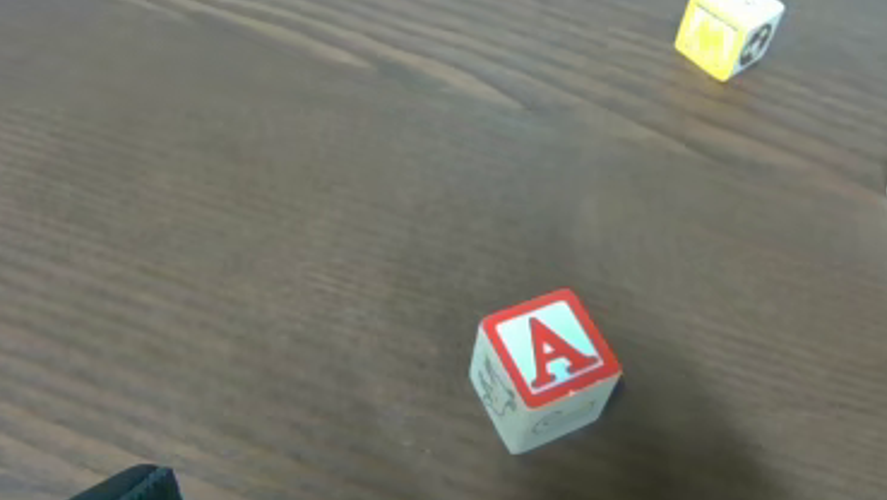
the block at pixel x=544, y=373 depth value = 205 millimetres
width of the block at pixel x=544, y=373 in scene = 38 millimetres
